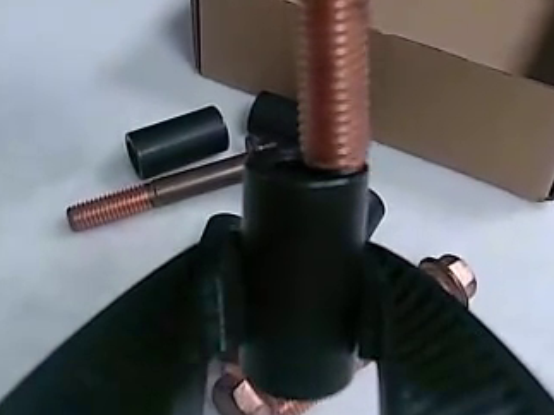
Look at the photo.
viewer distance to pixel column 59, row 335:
24.2 cm
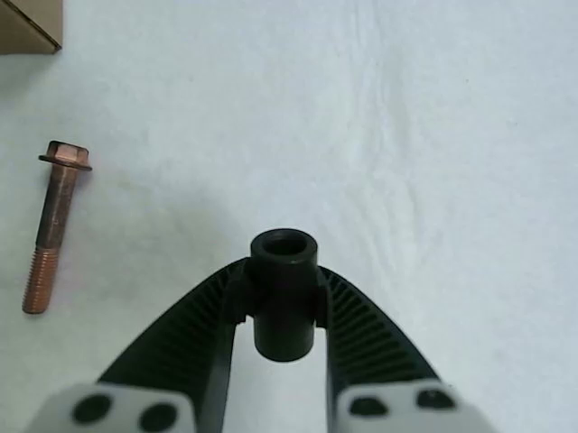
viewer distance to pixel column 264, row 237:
13.0 cm
